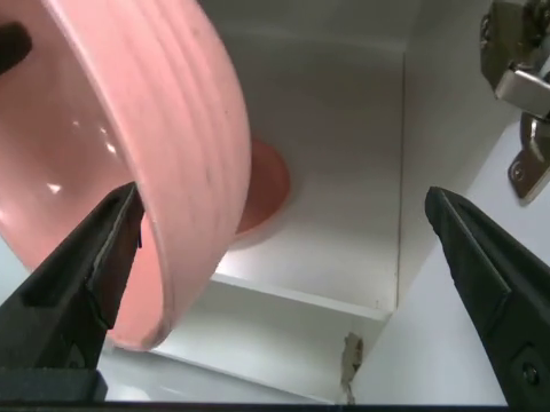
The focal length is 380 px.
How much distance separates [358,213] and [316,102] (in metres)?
0.24

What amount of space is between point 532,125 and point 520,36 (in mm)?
41

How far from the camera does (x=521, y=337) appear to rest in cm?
8.1

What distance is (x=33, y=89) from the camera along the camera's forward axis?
7.15 inches

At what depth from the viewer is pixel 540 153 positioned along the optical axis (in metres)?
0.13

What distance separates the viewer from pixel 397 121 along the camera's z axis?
1.867ft

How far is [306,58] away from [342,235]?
0.39 meters

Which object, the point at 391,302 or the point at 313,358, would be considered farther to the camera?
the point at 313,358

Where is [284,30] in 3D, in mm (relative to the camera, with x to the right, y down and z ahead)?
(15, -302, 644)

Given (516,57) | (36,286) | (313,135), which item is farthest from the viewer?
(313,135)

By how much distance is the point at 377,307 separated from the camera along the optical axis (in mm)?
340

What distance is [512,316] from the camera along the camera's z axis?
84 millimetres

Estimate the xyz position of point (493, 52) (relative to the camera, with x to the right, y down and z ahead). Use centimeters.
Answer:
(9.3, -6.6, 16.4)

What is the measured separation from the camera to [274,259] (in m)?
0.38

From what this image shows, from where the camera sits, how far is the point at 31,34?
6.14 inches

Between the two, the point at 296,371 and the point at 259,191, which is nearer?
the point at 259,191

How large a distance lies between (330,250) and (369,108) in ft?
0.98

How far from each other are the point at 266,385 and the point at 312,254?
27.6cm

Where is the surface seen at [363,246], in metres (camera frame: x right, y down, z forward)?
(0.092, 0.043, 0.396)

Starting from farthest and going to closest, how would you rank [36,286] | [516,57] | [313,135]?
[313,135] > [516,57] > [36,286]

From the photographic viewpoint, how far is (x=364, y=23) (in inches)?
23.87

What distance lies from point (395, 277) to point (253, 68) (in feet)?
1.47

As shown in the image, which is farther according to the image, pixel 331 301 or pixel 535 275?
pixel 331 301
